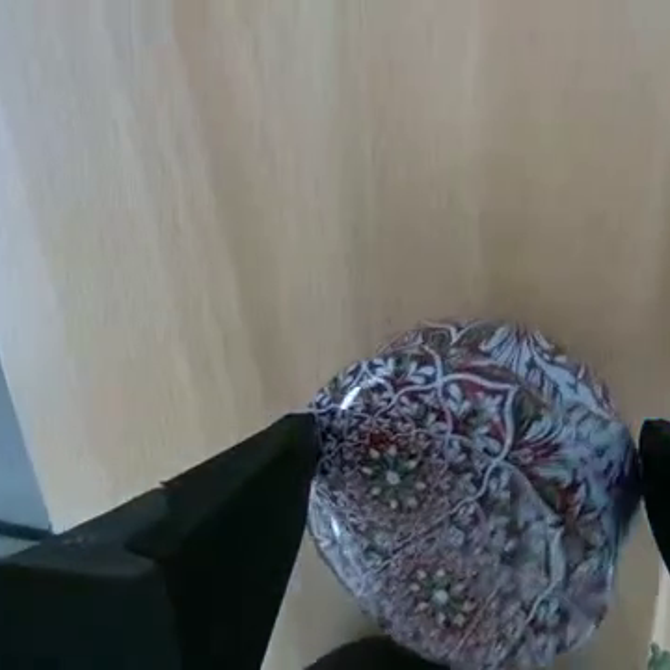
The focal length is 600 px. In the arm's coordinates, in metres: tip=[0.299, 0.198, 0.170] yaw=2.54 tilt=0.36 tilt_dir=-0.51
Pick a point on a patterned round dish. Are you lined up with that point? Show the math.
Patterned round dish: pixel (466, 486)
Spot straight below the gripper: (481, 446)
Gap right in the picture ≈ 0.000 m
Gap up in the picture ≈ 0.000 m
Picture right, in the arm's axes = (cos(yaw), sin(yaw)) = (cos(2.54), sin(2.54)) = (-0.824, 0.566)
Picture up, in the arm's axes = (-sin(yaw), cos(yaw)) = (-0.566, -0.824)
Move = gap right · picture right + gap up · picture up = 0.000 · (-0.824, 0.566) + 0.000 · (-0.566, -0.824) = (0.000, 0.000) m
Goal = tip + move = (0.299, 0.198) + (0.000, 0.000) = (0.299, 0.198) m
Length of the move = √(0.000² + 0.000²) = 0.000 m
Lined up (within 0.02 m)? 0.000 < 0.02, so yes
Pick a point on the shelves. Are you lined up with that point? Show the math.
Shelves: pixel (328, 205)
Spot straight below the gripper: (481, 446)
Gap right in the picture ≈ -0.043 m
Gap up in the picture ≈ 0.037 m
Picture right, in the arm's axes = (cos(yaw), sin(yaw)) = (cos(2.54), sin(2.54)) = (-0.824, 0.566)
Picture up, in the arm's axes = (-sin(yaw), cos(yaw)) = (-0.566, -0.824)
Move = gap right · picture right + gap up · picture up = -0.043 · (-0.824, 0.566) + 0.037 · (-0.566, -0.824) = (0.014, -0.055) m
Goal = tip + move = (0.299, 0.198) + (0.014, -0.055) = (0.313, 0.143) m
Length of the move = √(0.014² + (-0.055)²) = 0.057 m
Lined up (within 0.02 m)? 0.057 ≥ 0.02, so no
